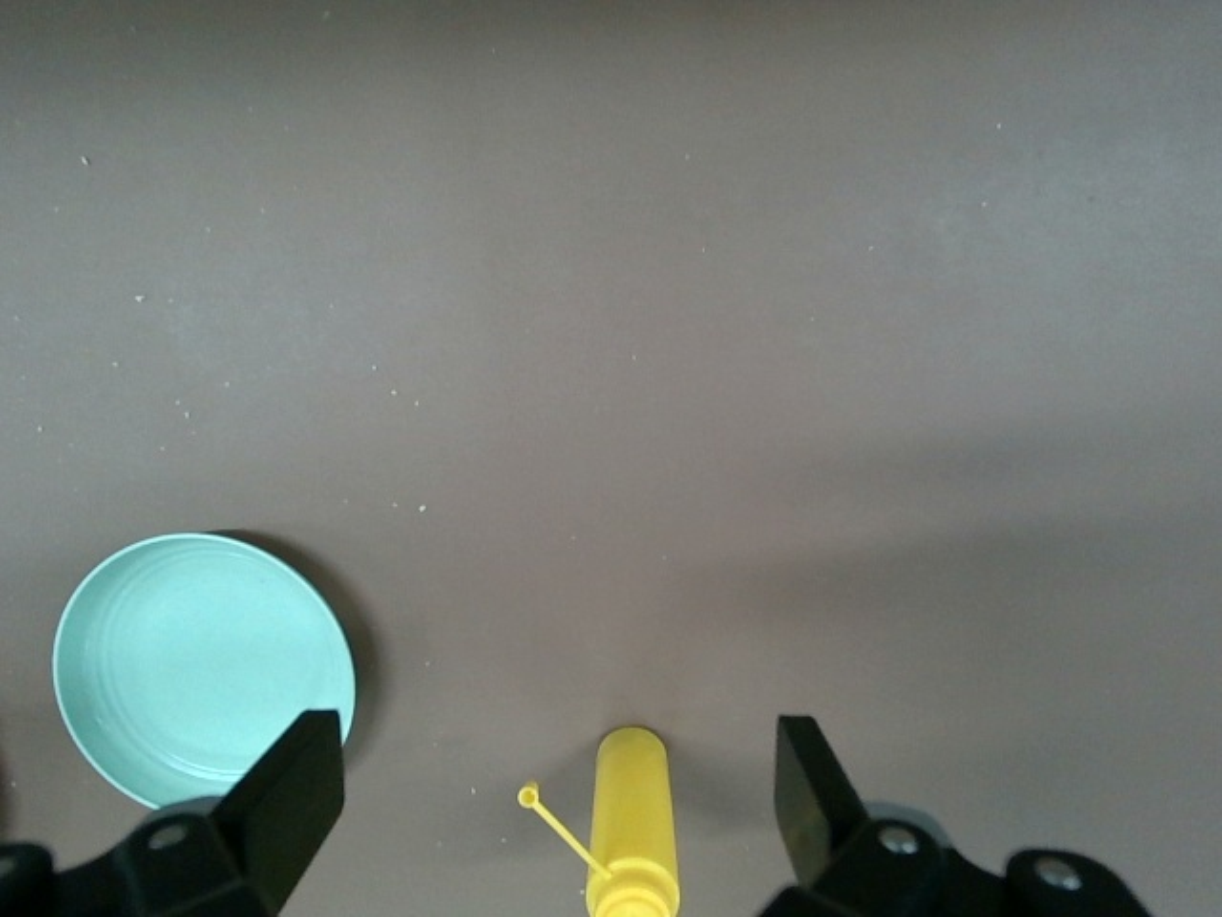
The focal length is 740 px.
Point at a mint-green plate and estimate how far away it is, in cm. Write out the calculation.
Pixel: (197, 644)
Endpoints: (65, 722), (323, 601)
Size in the image = sqrt((323 - 65)^2 + (722 - 601)^2) = 285 px
True size ≈ 19.5 cm
Distance from the camera = focal length * true size / size in the image = 740 * 19.5 / 285 = 50.6 cm
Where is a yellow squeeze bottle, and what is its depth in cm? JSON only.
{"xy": [631, 858], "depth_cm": 37.3}
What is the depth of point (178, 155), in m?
0.455
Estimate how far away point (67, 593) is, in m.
0.501
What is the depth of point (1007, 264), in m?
0.451
